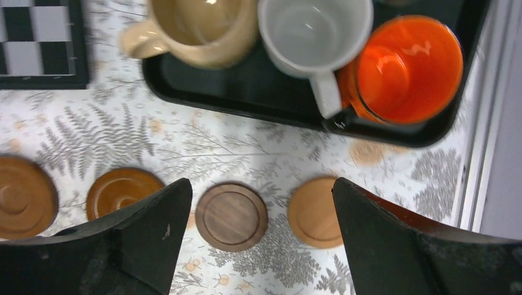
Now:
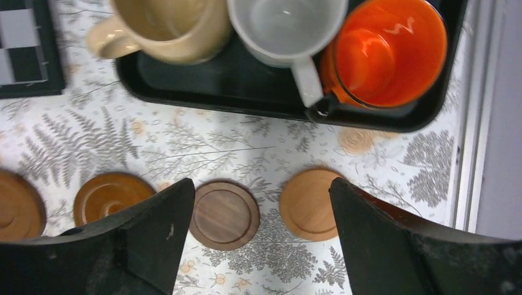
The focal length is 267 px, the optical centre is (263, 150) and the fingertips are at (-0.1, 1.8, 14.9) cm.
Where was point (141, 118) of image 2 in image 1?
[160, 117]
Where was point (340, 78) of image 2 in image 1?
[359, 93]
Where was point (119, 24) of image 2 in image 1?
[154, 27]
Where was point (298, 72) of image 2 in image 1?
[319, 84]
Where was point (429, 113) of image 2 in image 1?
[439, 131]
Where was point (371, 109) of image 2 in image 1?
[384, 124]
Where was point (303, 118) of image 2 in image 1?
[318, 127]
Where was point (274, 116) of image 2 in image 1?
[289, 124]
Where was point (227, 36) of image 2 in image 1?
[253, 45]
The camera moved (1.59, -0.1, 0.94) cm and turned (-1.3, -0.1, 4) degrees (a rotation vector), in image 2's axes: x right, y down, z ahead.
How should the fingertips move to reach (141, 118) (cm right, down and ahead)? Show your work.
Same point in image 1: (160, 117)
Lens distortion: small
Without the rotation = (160, 117) rotated by (1.3, 0.1, -4) degrees = (158, 118)
Disparity in x = 158 - 141 = 17 px
Pixels from centre = 158 - 263 = -105 px
Depth = (focal length × move right - pixels from centre × move ahead) / disparity = (267 × 1.59 - (-105) × 0.94) / 17 = (424.53 - (-98.7)) / 17 = 523.23 / 17 = 30.8 cm
Right of the camera = (x - centre x) × depth / focal length = (141 - 263) × 30.8 / 267 = -14.1 cm
Down from the camera = (y - centre y) × depth / focal length = (118 - 150) × 30.8 / 267 = -3.7 cm
Offset = (right, down, depth) - fingertips = (-14.1, -3.7, 30.8) - (-0.1, 1.8, 14.9) = (-14.0, -5.5, 15.9) cm
Between the fingers? no
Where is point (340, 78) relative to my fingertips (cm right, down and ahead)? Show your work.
Same point in image 1: (359, 93)
Lens distortion: small
Without the rotation = (359, 93) rotated by (1.3, 0.1, -4) degrees = (356, 80)
Disparity in x = 356 - 340 = 16 px
Pixels from centre = 356 - 263 = 93 px
Depth = (focal length × move right - pixels from centre × move ahead) / disparity = (267 × 1.59 - 93 × 0.94) / 16 = (424.53 - 87.42) / 16 = 337.11 / 16 = 21.1 cm
Right of the camera = (x - centre x) × depth / focal length = (340 - 263) × 21.1 / 267 = 6.1 cm
Down from the camera = (y - centre y) × depth / focal length = (78 - 150) × 21.1 / 267 = -5.7 cm
Offset = (right, down, depth) - fingertips = (6.1, -5.7, 21.1) - (-0.1, 1.8, 14.9) = (6.2, -7.5, 6.2) cm
Between the fingers? no
